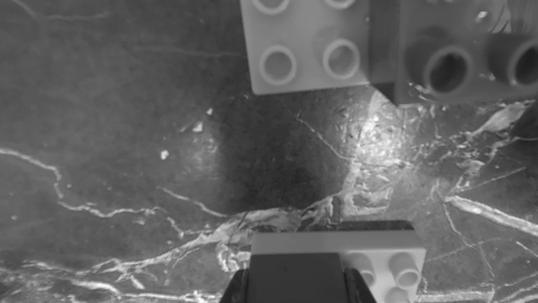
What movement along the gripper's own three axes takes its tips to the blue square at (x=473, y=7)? right 1.3 in, up 3.3 in, back 0.4 in
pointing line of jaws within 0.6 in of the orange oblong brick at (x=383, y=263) no
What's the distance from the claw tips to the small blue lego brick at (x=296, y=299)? around 0.6 in
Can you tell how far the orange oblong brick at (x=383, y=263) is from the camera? around 3.9 in
